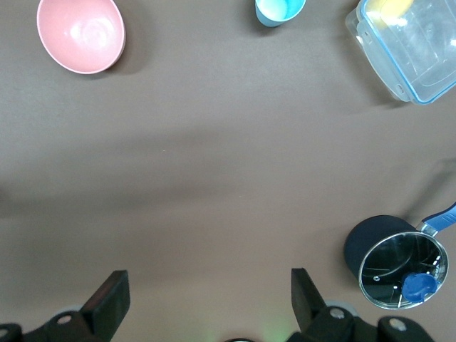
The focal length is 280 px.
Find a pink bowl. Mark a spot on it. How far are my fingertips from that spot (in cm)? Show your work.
Where the fingertips would meet: at (211, 272), depth ≈ 16.4 cm
Pink bowl: at (81, 32), depth ≈ 46.8 cm
Ahead = object depth − fingertip depth = 46.8 − 16.4 = 30.4 cm
Right of the fingertips ≈ -24.3 cm
Down from the fingertips ≈ -30.0 cm
Distance = √(ahead² + right² + down²) = √(30.4² + (-24.3)² + (-30.0)²) = 49.1 cm
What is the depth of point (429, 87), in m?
0.448
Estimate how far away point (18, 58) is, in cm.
49.1
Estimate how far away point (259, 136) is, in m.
0.533
